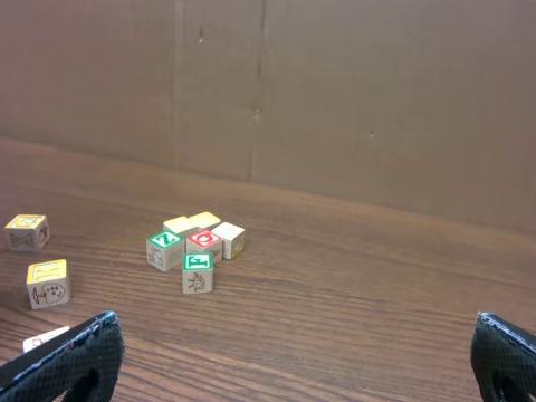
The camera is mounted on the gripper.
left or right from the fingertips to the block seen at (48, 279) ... Left.
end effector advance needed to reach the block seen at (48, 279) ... 19 centimetres.
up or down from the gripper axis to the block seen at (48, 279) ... Down.
